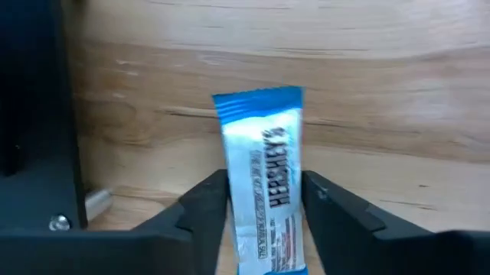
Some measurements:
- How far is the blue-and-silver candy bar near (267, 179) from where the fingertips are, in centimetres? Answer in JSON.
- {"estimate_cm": 2.1}
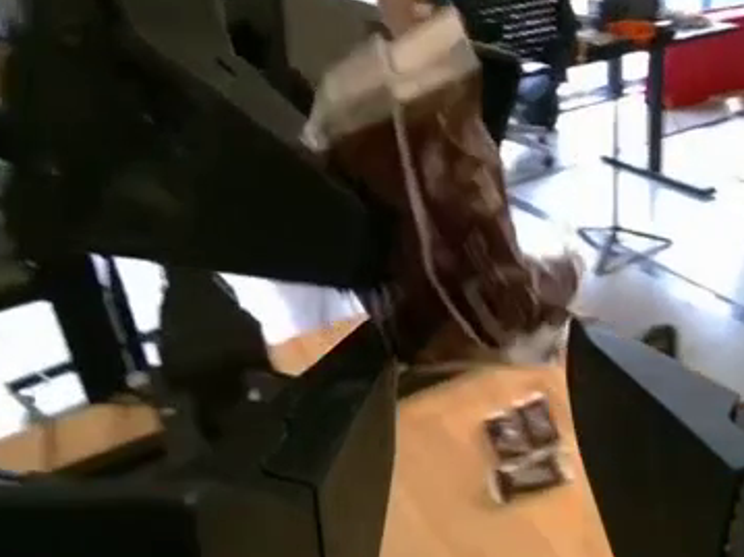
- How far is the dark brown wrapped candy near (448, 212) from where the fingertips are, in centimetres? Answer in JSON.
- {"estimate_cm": 3.3}
